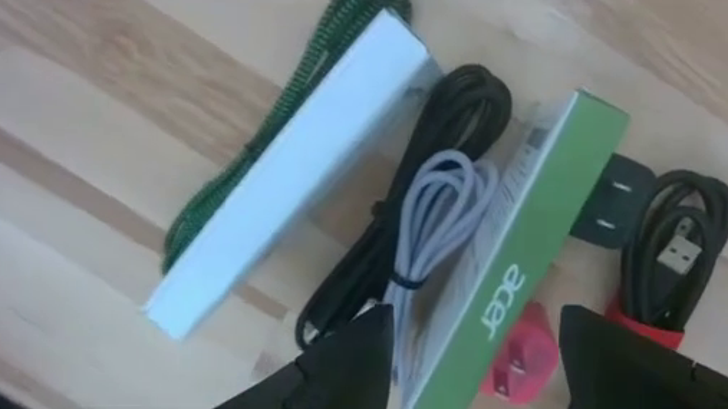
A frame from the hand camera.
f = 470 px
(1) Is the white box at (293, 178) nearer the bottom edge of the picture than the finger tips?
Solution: No.
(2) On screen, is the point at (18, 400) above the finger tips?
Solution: No.
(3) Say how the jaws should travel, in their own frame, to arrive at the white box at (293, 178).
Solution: 5.0 cm left / 2.6 cm up / 3.2 cm forward.
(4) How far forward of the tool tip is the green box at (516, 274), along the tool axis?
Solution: 2.0 cm.
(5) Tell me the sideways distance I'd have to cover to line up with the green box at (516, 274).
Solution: 1.2 cm right.
